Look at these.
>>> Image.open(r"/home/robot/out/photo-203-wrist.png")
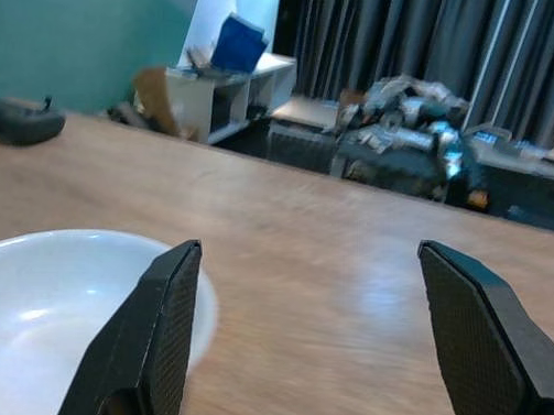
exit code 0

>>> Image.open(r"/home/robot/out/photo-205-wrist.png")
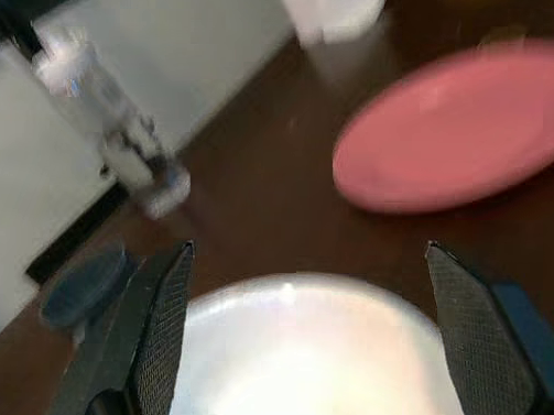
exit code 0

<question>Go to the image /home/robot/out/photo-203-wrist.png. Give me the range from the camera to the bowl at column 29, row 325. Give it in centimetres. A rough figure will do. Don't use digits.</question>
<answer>twenty-seven centimetres</answer>
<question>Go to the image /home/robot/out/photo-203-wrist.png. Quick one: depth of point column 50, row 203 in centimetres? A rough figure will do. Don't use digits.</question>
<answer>forty-three centimetres</answer>
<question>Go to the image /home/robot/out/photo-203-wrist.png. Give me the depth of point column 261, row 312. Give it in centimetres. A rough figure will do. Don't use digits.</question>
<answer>thirty-three centimetres</answer>
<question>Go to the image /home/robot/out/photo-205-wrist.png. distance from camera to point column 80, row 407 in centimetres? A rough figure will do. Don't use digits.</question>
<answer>six centimetres</answer>
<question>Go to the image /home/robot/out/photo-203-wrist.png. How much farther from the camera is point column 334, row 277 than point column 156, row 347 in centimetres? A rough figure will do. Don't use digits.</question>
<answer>thirty-two centimetres</answer>
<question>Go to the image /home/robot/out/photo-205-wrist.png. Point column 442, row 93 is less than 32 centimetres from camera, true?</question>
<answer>no</answer>
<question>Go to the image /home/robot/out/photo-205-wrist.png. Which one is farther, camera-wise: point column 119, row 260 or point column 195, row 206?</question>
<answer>point column 195, row 206</answer>
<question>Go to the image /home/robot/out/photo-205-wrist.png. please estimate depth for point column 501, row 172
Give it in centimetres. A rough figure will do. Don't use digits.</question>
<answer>twenty-nine centimetres</answer>
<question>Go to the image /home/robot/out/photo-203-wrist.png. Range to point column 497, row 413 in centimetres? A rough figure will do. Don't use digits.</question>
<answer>seven centimetres</answer>
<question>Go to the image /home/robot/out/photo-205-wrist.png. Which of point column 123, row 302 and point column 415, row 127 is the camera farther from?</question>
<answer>point column 415, row 127</answer>
